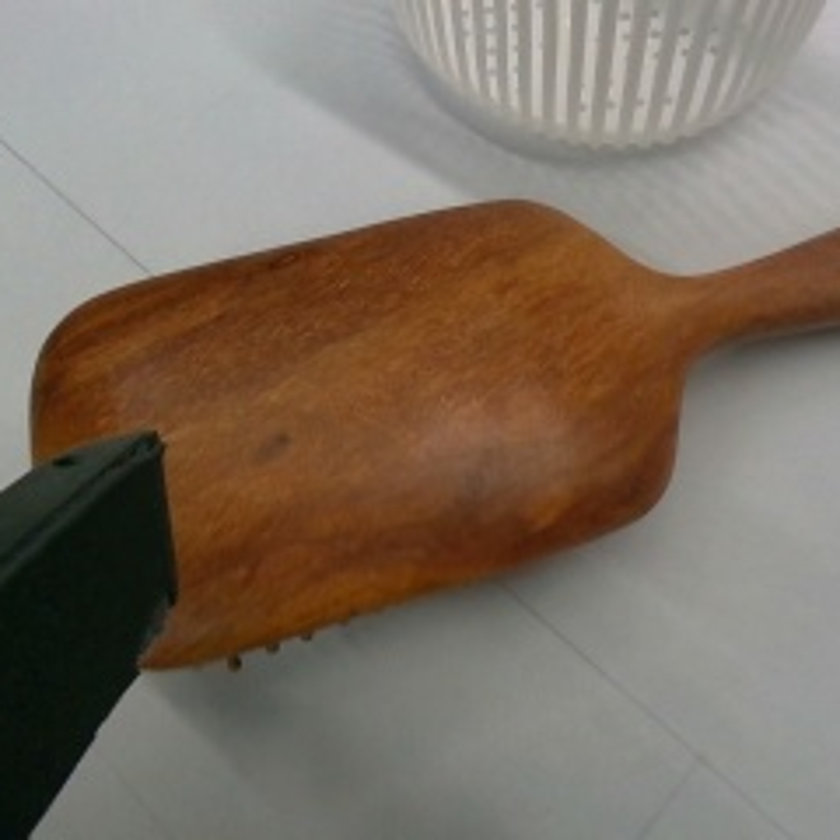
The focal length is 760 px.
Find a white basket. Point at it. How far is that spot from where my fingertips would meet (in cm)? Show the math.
Where the fingertips would meet: at (534, 463), depth ≈ 11.2 cm
White basket: at (596, 75), depth ≈ 18.5 cm
Ahead = object depth − fingertip depth = 18.5 − 11.2 = 7.3 cm
Right of the fingertips ≈ 2.1 cm
Down from the fingertips ≈ -9.0 cm
Distance = √(ahead² + right² + down²) = √(7.3² + 2.1² + (-9.0)²) = 11.8 cm
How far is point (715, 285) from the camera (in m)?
0.172
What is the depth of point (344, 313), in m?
0.157
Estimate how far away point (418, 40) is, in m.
0.220
